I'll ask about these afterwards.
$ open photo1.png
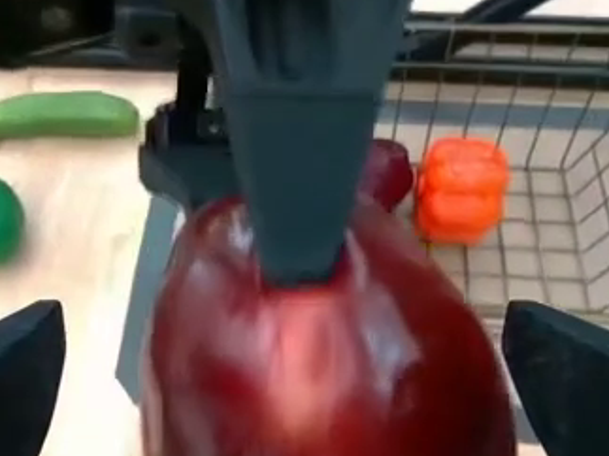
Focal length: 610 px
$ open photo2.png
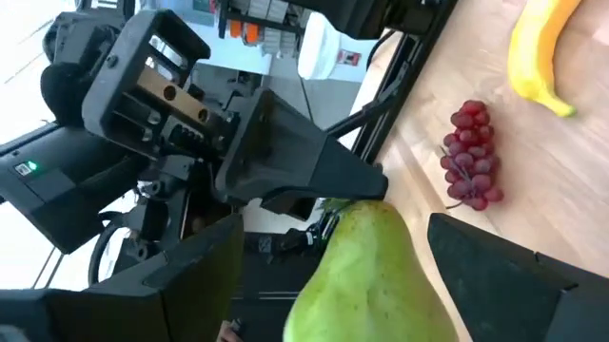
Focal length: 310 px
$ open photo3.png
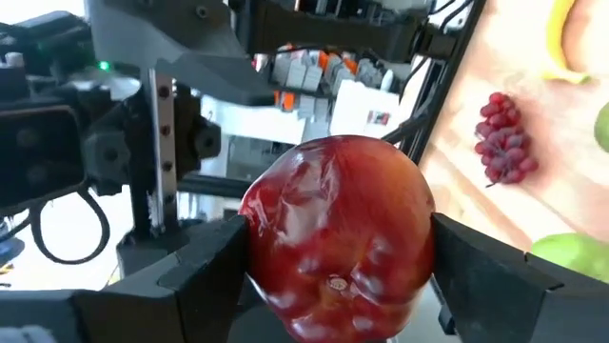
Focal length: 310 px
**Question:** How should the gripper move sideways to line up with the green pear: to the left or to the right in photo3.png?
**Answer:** right

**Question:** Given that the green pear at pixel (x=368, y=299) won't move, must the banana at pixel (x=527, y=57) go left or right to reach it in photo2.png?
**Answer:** left

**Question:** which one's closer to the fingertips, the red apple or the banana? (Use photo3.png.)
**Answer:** red apple

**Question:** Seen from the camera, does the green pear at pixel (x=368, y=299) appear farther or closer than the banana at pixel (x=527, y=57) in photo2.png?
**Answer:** closer

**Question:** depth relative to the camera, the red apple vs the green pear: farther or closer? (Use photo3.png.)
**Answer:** closer

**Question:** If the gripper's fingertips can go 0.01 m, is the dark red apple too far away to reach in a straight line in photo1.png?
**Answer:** yes

